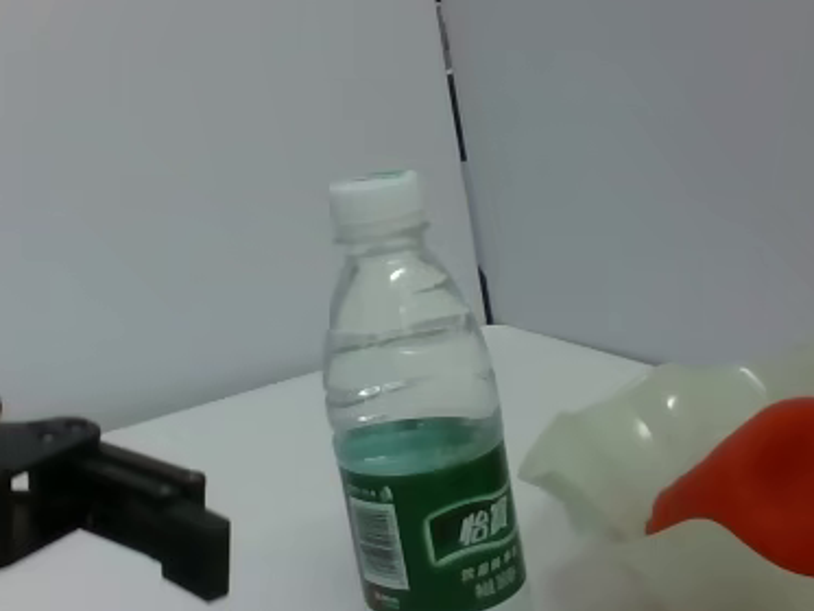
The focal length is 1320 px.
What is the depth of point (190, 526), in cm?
34.9
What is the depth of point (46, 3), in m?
0.815
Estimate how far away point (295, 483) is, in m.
0.697
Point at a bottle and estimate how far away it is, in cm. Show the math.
Location: (424, 437)
Opposite edges: (335, 447), (500, 416)
Apparent span = √((500 - 335)² + (447 - 416)²) = 168 px
Actual span ≈ 5.8 cm
Distance from the camera = focal length × actual span / apparent span = 1320 × 5.8 / 168 = 45.6 cm
